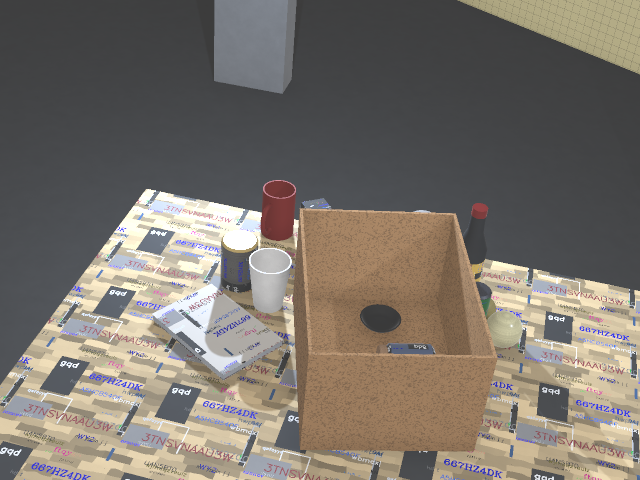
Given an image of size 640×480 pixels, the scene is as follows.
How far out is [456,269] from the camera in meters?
1.792

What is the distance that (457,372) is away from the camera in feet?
5.022

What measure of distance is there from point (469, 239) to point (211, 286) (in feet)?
1.712

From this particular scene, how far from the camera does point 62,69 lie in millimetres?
4208

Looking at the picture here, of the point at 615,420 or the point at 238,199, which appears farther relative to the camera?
the point at 238,199

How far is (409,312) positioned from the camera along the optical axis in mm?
1927

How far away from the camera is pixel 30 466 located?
5.085ft

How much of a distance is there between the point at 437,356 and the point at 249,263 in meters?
0.484

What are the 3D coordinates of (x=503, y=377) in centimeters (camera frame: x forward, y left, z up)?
(180.0, -34.5, -25.8)

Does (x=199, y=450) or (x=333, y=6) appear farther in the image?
(x=333, y=6)

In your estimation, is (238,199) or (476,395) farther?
(238,199)

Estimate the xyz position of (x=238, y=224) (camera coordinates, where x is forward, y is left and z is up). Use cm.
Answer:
(213.0, 18.1, 3.4)

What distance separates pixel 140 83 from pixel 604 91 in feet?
6.940

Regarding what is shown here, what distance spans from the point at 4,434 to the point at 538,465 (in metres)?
0.902

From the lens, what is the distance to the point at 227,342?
70.83 inches

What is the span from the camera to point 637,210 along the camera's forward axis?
3641 millimetres

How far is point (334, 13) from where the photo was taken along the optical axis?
4.925 meters
